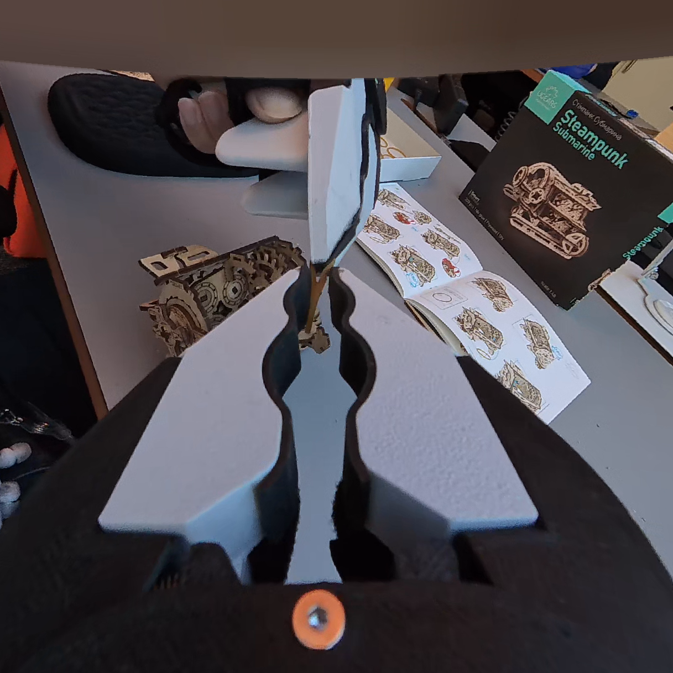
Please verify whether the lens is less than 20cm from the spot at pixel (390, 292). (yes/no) No.
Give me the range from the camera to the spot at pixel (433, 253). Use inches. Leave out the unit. 17.6
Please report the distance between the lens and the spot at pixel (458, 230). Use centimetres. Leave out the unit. 52.6
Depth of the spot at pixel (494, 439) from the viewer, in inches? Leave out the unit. 3.1
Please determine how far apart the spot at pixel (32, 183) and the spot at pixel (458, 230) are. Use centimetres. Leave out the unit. 42.2
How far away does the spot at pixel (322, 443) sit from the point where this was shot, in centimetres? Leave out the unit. 27.4
